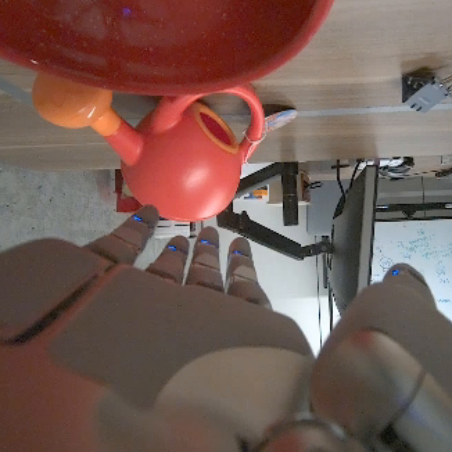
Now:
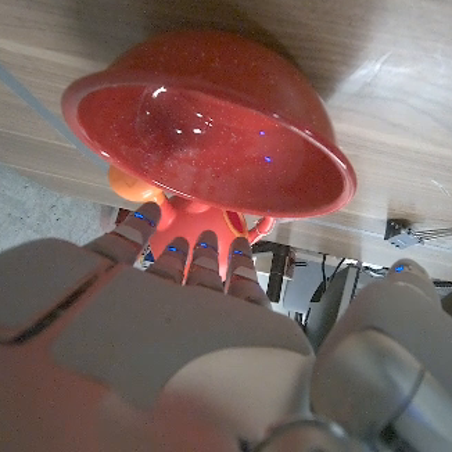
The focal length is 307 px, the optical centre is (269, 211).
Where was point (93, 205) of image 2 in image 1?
[85, 176]
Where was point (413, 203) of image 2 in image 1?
[434, 30]
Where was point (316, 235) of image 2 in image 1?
[323, 134]
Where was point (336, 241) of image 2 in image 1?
[346, 137]
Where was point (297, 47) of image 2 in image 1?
out of view
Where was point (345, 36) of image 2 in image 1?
out of view
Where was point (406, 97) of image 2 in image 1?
out of view
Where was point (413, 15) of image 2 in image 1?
out of view
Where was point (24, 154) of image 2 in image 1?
out of view
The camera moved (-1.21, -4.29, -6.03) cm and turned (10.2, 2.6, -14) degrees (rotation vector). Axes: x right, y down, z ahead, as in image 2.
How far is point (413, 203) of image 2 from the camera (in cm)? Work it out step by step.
Match in image 1: (434, 30)
Lens distortion: small, but non-square pixels can throw off triangulation
Estimated depth ~ 31.3 cm
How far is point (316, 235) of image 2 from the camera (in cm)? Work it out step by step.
Match in image 1: (323, 134)
Lens distortion: small, but non-square pixels can throw off triangulation
Estimated depth ~ 53.1 cm
